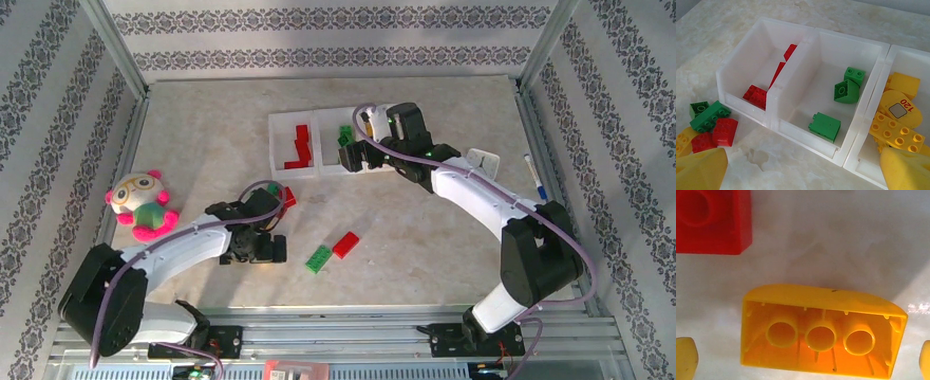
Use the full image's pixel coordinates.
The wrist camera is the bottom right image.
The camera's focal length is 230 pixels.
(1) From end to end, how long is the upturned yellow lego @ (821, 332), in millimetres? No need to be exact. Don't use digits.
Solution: sixty-three millimetres
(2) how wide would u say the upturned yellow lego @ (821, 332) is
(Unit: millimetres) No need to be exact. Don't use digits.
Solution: thirty-five millimetres
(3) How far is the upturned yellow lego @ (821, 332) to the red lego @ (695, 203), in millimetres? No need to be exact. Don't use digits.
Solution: sixty-nine millimetres
